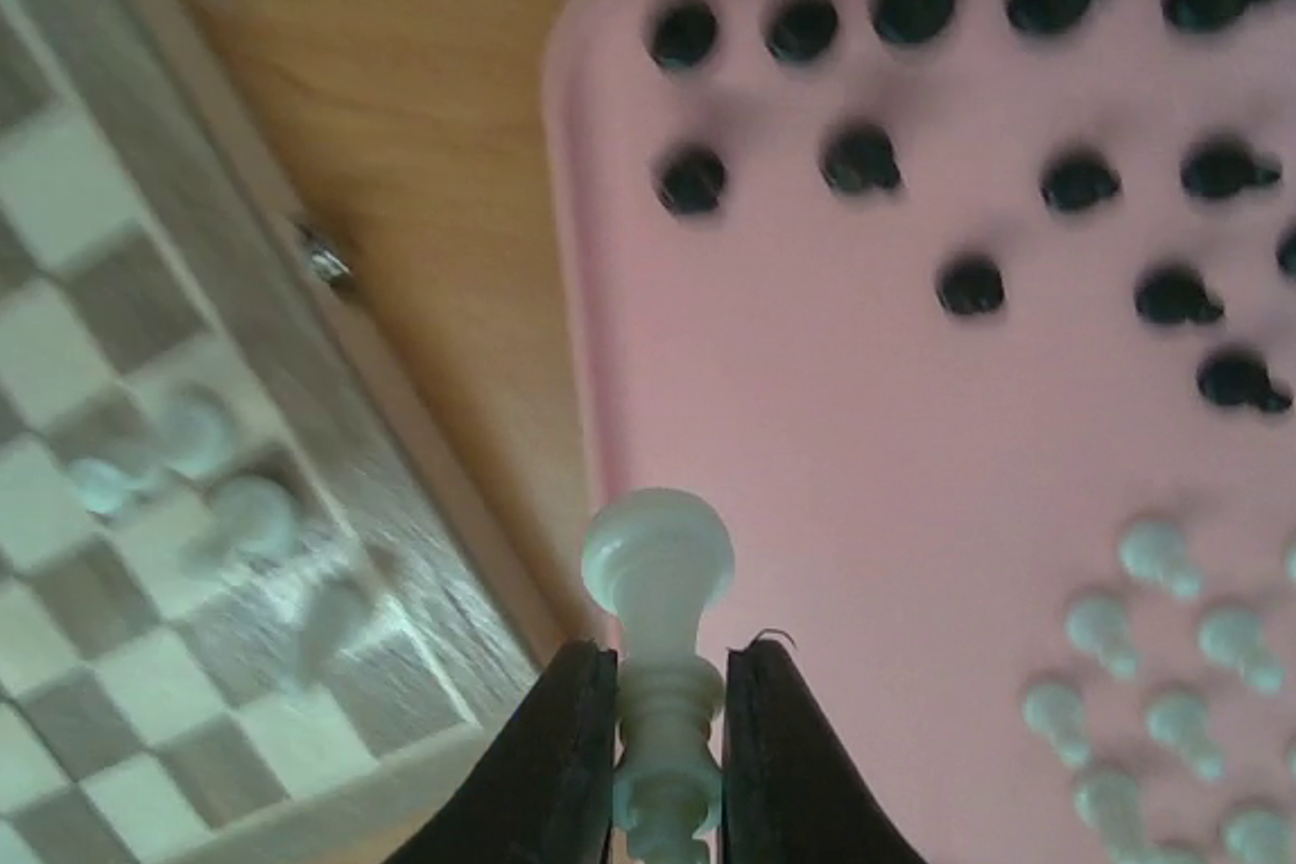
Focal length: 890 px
Q1. Would the white pawn seen at (1231, 632) go between two walls 1 inch apart? Write 1 for yes and 0 for no.
A1. 1

Q2. Compute the norm of the vector from the pink tray seen at (923, 473) to the white pawn seen at (1231, 632). A rough figure will do.
A2. 4 inches.

